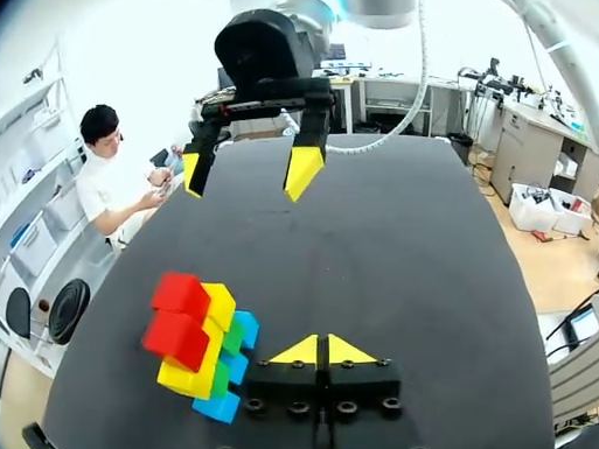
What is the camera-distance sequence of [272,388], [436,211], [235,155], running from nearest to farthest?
[272,388], [436,211], [235,155]

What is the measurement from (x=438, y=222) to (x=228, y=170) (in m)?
0.478

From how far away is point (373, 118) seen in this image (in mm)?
2452

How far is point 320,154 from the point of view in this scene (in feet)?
0.583

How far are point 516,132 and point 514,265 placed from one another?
1716 millimetres

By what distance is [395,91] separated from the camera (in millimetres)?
2307

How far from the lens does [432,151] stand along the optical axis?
0.527m

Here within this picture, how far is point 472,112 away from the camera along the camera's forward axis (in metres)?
1.838

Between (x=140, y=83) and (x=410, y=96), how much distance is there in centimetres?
278.8

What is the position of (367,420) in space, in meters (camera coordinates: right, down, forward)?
(0.017, 0.052, 0.048)

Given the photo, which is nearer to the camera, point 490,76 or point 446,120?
point 490,76

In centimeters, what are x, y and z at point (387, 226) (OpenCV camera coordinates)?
(12.7, 0.2, 34.3)

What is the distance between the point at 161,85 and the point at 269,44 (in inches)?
103.34

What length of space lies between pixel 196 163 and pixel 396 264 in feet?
0.826

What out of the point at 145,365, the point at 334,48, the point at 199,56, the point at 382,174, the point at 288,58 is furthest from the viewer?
the point at 199,56

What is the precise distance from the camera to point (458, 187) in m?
0.399

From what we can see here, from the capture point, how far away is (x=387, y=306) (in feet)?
0.805

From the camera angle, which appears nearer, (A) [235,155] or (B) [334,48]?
(A) [235,155]

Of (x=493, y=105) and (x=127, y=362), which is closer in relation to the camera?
(x=127, y=362)

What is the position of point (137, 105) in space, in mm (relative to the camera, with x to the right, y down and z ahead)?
(-1518, -1124, 1715)

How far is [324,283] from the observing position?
0.933ft

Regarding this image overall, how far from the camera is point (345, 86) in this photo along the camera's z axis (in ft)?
6.470

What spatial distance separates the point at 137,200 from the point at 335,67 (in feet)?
7.850
